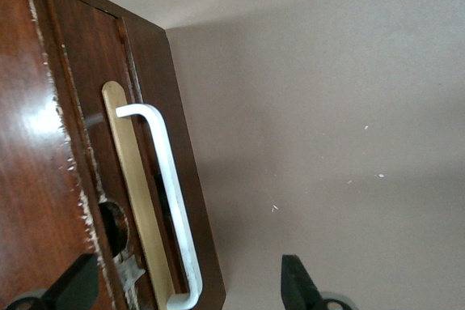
**Question:** Gripper-frame vertical error to the white handle seen at (x=182, y=302)?
**Answer:** 6.3 centimeters down

**Question:** Suppose you drive the end effector forward by 20 centimeters. Would you still come up short of the white handle seen at (x=182, y=302)? Return a boolean.
**Answer:** False

**Question:** Which side would I find the white handle seen at (x=182, y=302) on relative to my fingers, left or right?
**Answer:** Left

